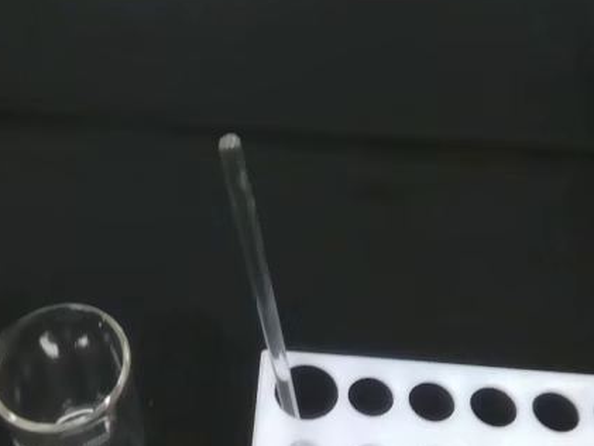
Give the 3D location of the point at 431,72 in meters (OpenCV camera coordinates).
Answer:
(0.109, -0.123, 0.703)

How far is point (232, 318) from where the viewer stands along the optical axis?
0.543m

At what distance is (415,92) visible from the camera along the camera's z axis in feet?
2.253

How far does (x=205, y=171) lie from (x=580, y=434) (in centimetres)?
32.1

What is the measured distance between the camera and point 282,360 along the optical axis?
0.412 metres

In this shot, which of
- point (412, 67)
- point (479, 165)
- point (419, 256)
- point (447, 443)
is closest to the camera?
point (447, 443)

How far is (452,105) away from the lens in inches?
26.71

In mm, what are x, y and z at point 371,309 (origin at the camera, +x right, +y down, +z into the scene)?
(47, 55, 551)

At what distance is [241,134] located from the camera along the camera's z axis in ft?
2.126

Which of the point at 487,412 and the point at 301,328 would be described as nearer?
the point at 487,412

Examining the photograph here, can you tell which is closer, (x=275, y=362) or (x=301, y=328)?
(x=275, y=362)

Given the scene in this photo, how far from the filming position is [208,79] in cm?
68.8

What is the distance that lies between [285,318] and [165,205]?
12.4 cm

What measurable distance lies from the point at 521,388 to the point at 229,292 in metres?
0.204

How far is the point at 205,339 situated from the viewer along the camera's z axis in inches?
20.97

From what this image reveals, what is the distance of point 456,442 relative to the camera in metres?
0.402

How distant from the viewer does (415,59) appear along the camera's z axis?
0.712m

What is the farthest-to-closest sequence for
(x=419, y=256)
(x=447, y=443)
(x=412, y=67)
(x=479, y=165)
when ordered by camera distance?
(x=412, y=67) → (x=479, y=165) → (x=419, y=256) → (x=447, y=443)

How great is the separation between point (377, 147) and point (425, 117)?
0.168 ft

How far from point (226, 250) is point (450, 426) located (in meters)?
0.221

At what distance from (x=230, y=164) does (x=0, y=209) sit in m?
0.342

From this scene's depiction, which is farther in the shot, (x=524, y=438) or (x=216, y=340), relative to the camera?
(x=216, y=340)

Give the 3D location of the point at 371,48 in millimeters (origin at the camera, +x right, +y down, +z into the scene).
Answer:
(63, -147, 720)
